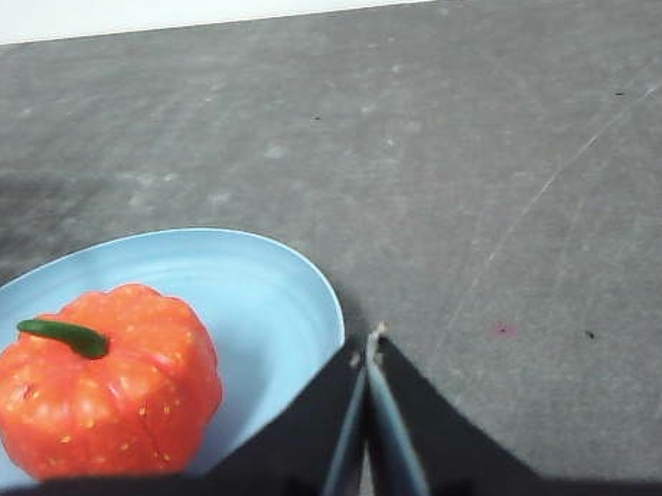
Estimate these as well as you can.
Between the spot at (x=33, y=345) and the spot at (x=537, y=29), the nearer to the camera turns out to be the spot at (x=33, y=345).
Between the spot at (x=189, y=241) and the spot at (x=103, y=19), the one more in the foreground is the spot at (x=189, y=241).
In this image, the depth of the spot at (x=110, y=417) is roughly 0.22 m.
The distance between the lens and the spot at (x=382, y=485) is 0.11 m.
